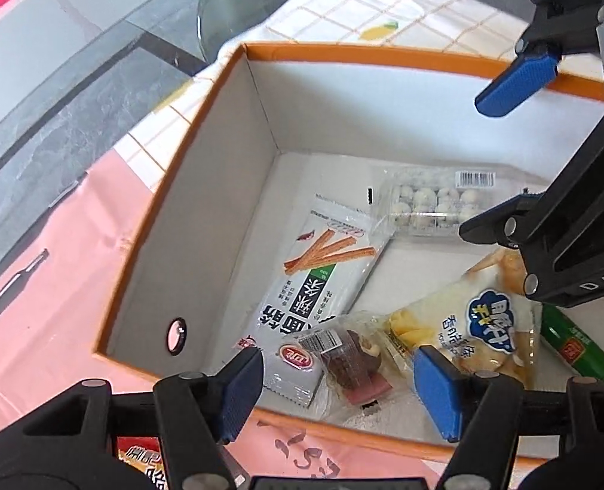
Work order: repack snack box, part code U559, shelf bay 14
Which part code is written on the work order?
The part code is U559.
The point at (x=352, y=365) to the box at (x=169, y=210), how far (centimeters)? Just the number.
13.2
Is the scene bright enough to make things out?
Yes, the scene is well lit and the packages are easy to see.
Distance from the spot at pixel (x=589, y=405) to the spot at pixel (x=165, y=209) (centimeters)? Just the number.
20.7
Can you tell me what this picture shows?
An open box with an orange rim holds several packaged snacks, with black and blue gripper parts reaching in from the edges of the view.
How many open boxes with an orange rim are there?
There is one.
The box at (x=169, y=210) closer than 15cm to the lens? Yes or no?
no
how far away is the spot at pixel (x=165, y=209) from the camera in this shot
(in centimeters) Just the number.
22.6
